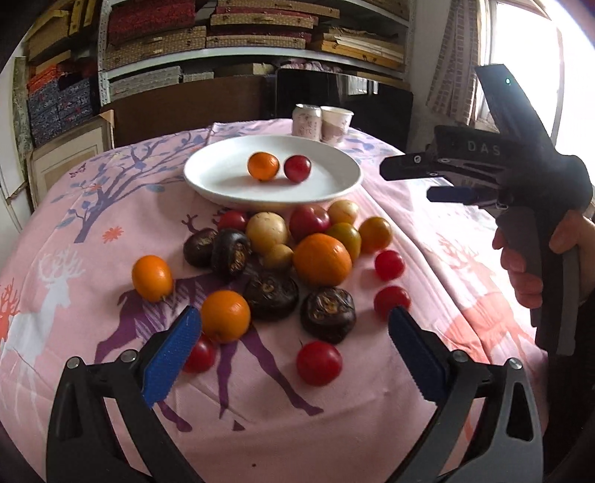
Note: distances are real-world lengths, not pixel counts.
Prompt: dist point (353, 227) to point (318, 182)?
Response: 14.4cm.

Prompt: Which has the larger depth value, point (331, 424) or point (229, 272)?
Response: Point (229, 272).

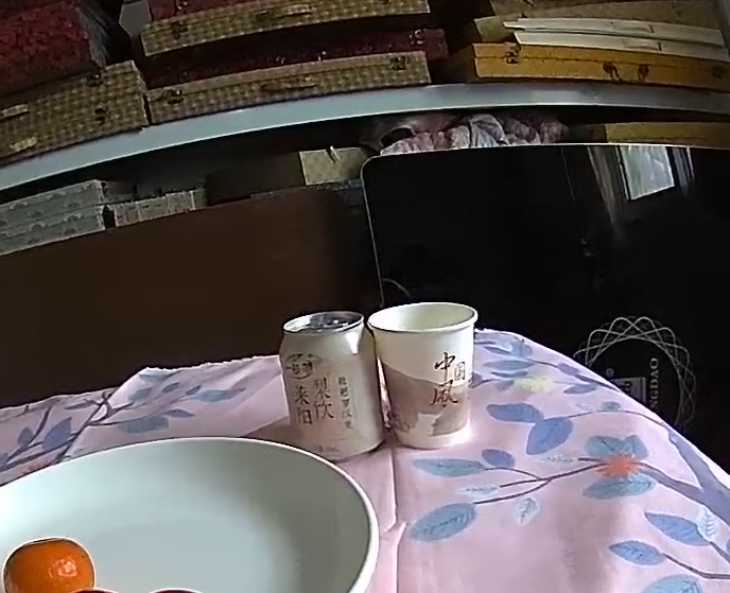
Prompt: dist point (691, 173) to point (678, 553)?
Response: 112.6cm.

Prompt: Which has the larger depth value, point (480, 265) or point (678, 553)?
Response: Point (480, 265).

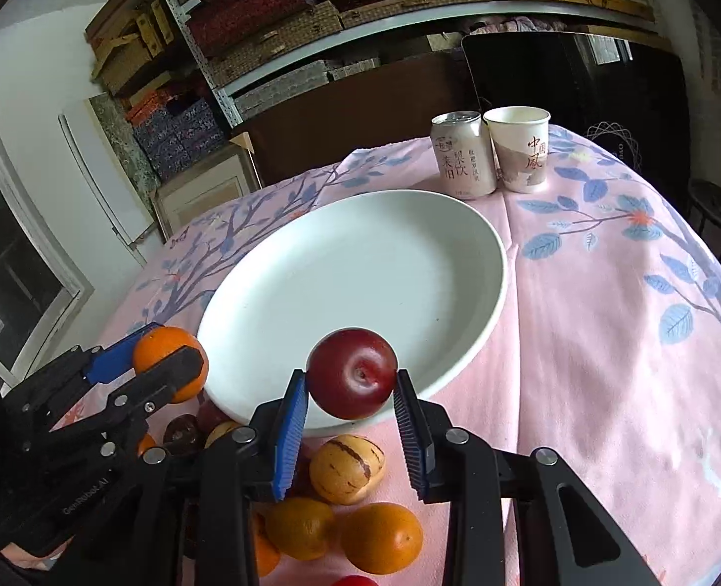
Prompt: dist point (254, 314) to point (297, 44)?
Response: 104.3cm.

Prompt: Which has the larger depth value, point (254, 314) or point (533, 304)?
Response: Point (254, 314).

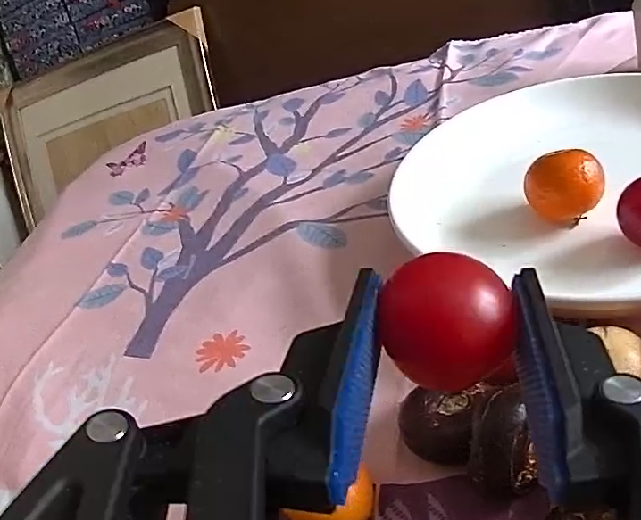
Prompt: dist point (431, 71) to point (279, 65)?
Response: 71.5cm.

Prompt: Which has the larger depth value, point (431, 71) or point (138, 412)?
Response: Point (431, 71).

